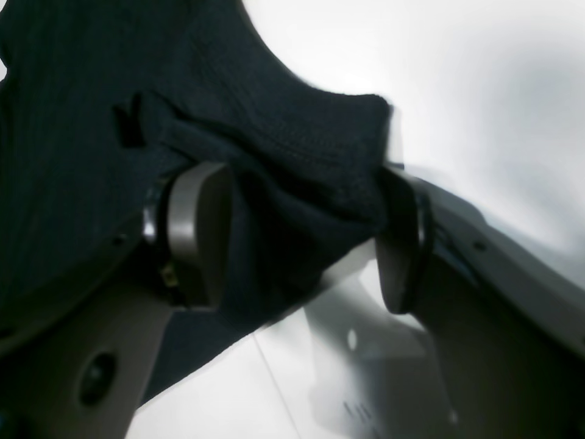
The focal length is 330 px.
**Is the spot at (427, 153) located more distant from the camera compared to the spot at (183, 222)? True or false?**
true

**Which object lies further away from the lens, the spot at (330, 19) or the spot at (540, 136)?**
spot at (330, 19)

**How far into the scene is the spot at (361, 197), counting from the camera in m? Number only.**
0.106

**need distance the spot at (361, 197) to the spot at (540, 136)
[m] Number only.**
0.052

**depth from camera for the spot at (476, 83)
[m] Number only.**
0.099

